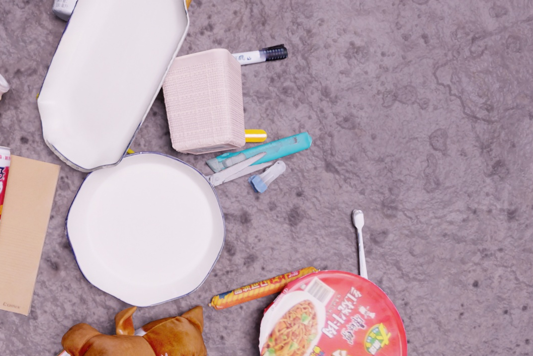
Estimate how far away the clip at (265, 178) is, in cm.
64.3
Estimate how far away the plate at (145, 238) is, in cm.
61.3
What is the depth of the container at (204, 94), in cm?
58.5
